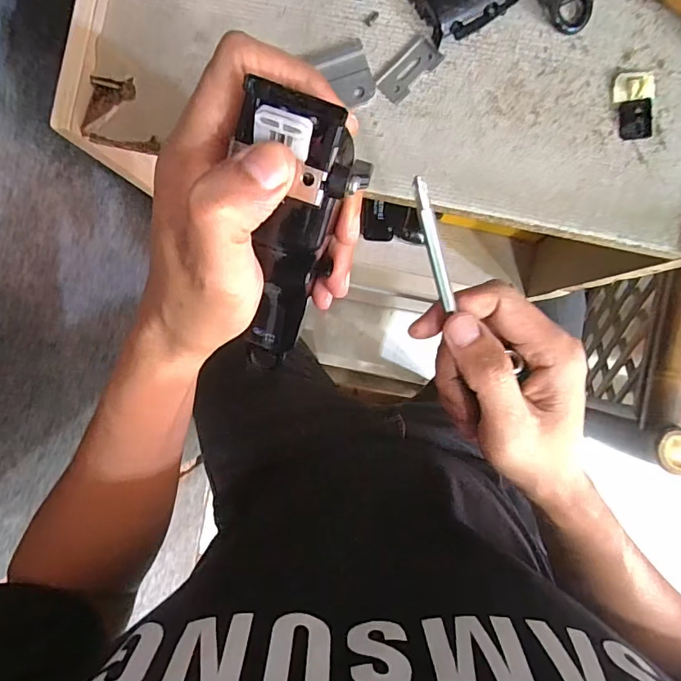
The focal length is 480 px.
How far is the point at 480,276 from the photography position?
1.789 ft

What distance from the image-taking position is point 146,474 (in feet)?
0.93

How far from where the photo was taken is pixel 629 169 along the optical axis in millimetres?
280

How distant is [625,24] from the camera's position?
0.28m

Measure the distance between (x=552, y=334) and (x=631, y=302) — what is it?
0.75 meters

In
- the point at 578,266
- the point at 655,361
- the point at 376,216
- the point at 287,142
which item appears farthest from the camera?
the point at 655,361

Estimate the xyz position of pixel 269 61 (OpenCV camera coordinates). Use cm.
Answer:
(-2.5, -9.8, 16.9)

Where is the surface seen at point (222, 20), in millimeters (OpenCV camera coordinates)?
(-72, -193, 289)

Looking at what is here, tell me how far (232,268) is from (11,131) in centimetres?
33.3

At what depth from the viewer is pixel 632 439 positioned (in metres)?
0.78

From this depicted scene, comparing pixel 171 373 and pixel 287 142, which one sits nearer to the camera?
pixel 287 142

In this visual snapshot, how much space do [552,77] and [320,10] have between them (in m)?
0.14

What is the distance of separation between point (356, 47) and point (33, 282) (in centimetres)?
34.7

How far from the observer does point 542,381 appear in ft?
0.79

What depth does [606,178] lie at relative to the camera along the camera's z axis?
0.923ft

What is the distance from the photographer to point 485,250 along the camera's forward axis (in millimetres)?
543

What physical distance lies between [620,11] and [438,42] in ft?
0.36

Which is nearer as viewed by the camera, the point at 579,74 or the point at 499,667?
the point at 499,667

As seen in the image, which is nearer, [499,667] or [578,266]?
[499,667]

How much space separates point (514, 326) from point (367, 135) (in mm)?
144

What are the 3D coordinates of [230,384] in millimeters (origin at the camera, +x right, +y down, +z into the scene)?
(-134, 53, 583)

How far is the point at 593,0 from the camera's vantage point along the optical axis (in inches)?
10.84

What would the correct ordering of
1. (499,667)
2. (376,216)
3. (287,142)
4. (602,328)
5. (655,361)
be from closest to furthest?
(287,142), (499,667), (376,216), (655,361), (602,328)
